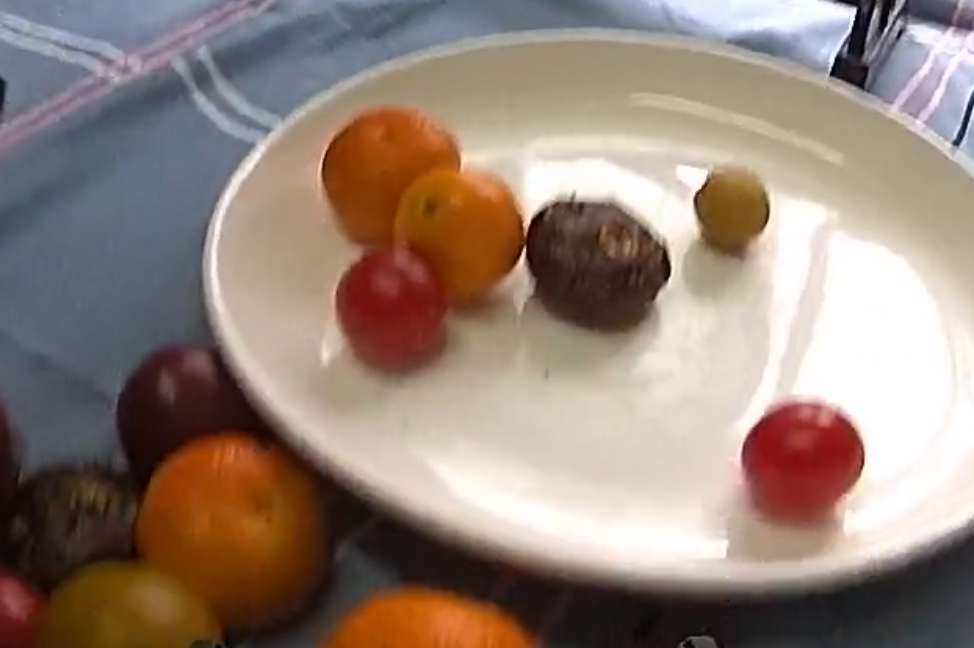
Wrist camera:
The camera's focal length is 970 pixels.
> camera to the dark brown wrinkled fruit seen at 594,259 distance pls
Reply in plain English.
The dark brown wrinkled fruit seen at 594,259 sits about 26.7 centimeters away.
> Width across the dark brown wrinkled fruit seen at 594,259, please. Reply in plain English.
4.1 centimeters or so.
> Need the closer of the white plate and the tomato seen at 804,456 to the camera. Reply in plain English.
The tomato.
